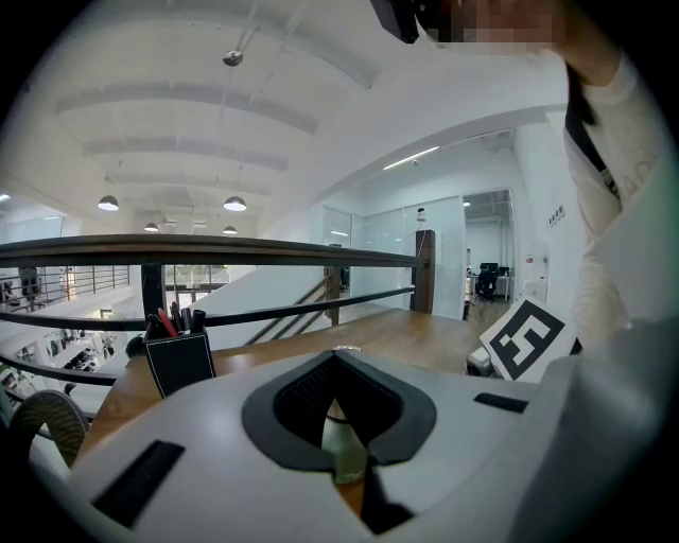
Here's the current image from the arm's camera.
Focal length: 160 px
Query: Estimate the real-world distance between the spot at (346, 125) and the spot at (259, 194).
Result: The spot at (259, 194) lies at a distance from the spot at (346, 125) of about 379 cm.
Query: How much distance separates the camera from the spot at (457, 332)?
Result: The range from the camera to the spot at (457, 332) is 48 cm.
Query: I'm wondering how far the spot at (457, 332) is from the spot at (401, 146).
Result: The actual distance between the spot at (401, 146) and the spot at (457, 332) is close to 185 cm.
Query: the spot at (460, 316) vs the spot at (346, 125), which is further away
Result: Between the spot at (460, 316) and the spot at (346, 125), the more distant from the lens is the spot at (460, 316).
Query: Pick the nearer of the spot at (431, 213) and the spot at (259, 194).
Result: Of the spot at (431, 213) and the spot at (259, 194), the shallower in depth is the spot at (431, 213).
